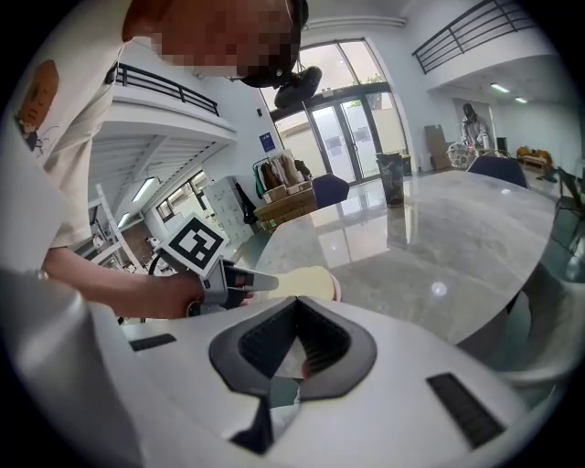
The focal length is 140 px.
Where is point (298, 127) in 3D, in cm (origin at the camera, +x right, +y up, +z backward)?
(6.1, 282.2, -326.3)

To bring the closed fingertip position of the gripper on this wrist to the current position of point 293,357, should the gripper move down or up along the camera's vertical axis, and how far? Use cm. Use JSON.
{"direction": "down", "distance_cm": 14.3}

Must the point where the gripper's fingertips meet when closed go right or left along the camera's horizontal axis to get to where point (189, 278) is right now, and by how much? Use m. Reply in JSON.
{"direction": "left", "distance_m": 0.131}

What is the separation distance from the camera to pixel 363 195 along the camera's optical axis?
2.168ft

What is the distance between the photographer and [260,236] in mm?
3395

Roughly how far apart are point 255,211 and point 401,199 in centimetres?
248.6

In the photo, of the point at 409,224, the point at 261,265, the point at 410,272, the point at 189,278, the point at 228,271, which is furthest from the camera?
the point at 261,265

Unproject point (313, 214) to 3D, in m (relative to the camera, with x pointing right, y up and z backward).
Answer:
(0.089, 0.082, -0.684)

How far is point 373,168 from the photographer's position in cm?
348.4

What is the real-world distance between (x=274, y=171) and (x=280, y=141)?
3.011 feet

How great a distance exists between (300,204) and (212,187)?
8.359ft

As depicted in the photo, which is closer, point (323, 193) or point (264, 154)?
point (323, 193)

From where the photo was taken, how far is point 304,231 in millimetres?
550

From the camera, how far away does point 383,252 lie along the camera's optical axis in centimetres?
29.1

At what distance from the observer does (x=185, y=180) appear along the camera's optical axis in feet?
12.338

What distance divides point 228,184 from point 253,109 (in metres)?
2.108

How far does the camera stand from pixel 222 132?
2.616m

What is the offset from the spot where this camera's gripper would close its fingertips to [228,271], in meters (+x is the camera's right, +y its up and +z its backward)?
(-0.092, -0.006, -0.079)

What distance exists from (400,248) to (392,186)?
0.242 metres

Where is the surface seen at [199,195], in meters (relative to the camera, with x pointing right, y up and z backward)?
(-3.193, 1.177, -3.960)

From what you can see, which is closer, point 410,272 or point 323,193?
point 410,272

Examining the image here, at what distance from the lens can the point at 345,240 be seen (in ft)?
1.289

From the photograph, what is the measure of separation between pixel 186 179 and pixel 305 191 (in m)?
4.184

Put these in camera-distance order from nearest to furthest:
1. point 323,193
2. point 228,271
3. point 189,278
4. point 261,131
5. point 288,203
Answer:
point 189,278, point 228,271, point 323,193, point 288,203, point 261,131

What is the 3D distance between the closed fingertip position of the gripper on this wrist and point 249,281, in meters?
0.124

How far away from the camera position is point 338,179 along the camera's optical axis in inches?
54.17

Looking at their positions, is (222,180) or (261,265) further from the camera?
(222,180)
